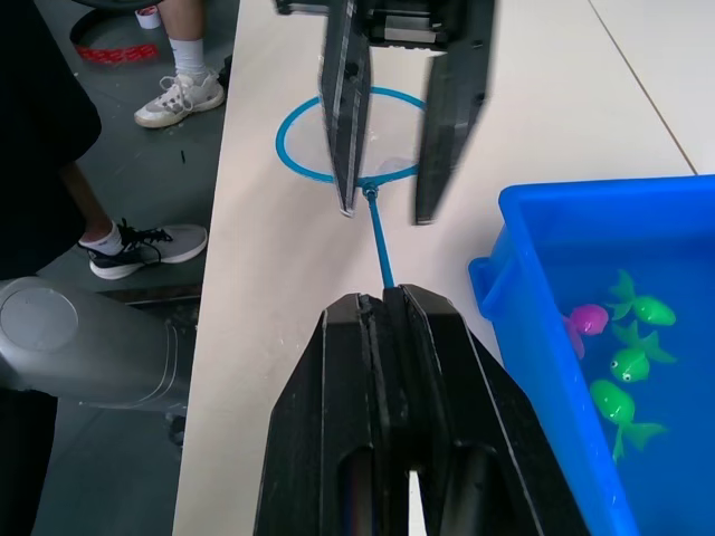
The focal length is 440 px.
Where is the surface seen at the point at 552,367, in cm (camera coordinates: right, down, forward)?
(8.8, 4.7, 19.8)

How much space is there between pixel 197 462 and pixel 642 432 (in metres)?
0.242

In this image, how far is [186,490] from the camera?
23.4 centimetres

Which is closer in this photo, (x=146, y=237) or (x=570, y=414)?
(x=570, y=414)

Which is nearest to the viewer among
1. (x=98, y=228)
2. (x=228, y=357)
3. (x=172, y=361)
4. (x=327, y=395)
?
(x=327, y=395)

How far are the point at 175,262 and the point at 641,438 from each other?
37.65 inches

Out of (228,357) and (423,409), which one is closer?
(423,409)

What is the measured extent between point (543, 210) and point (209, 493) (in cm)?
23.8

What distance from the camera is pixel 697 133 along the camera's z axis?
1.299 feet

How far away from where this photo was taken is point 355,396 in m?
0.061

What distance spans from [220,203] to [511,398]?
312mm

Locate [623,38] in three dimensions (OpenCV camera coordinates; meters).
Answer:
(0.295, -0.251, 0.479)

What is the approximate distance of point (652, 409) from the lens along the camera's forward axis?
9.28 inches

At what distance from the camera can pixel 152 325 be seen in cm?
41.9

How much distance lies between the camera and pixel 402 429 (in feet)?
0.204

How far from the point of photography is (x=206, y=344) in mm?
280

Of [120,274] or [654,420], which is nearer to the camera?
[654,420]

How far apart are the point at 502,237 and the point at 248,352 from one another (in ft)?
0.558

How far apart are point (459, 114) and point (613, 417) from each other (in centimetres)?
19.1

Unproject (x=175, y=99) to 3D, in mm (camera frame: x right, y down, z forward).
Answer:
(-475, -430, 1132)

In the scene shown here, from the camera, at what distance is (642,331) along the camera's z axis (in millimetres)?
262

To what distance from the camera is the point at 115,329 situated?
37.3 centimetres

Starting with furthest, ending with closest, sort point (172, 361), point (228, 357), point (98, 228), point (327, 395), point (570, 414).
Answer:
1. point (98, 228)
2. point (172, 361)
3. point (228, 357)
4. point (570, 414)
5. point (327, 395)
